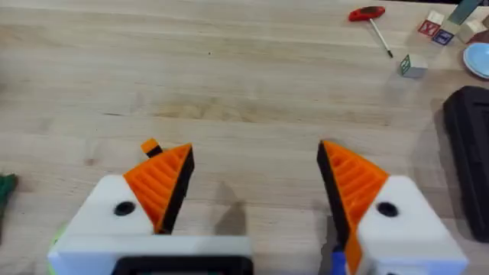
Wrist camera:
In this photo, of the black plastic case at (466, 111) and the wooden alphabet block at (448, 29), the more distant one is the wooden alphabet block.
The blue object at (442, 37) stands 2.4cm high.
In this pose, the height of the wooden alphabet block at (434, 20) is 3.0cm.
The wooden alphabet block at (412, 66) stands 3.1cm high.
